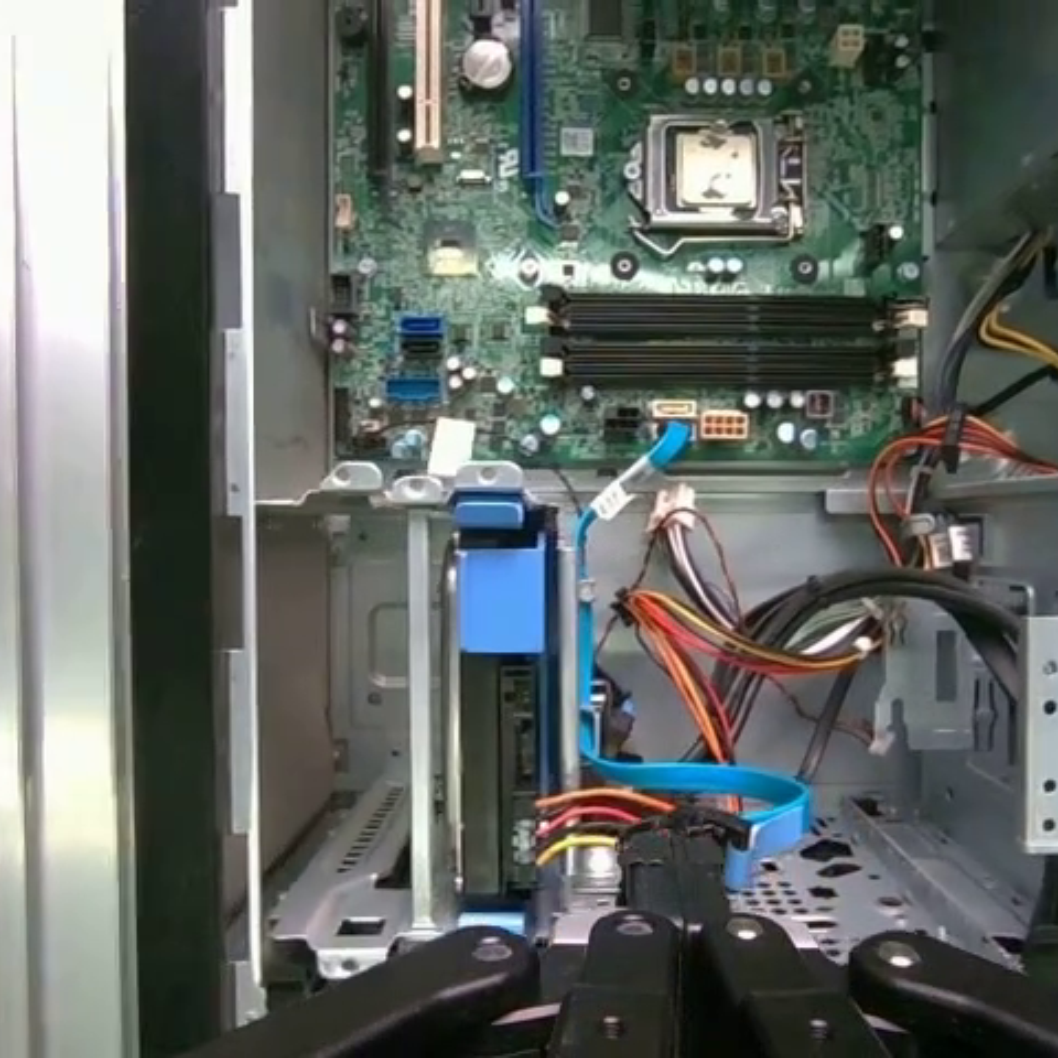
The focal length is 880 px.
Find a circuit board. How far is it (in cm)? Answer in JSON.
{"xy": [624, 219], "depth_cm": 36.5}
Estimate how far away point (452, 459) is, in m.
0.305
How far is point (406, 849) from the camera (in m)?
0.292
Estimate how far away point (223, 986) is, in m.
0.208
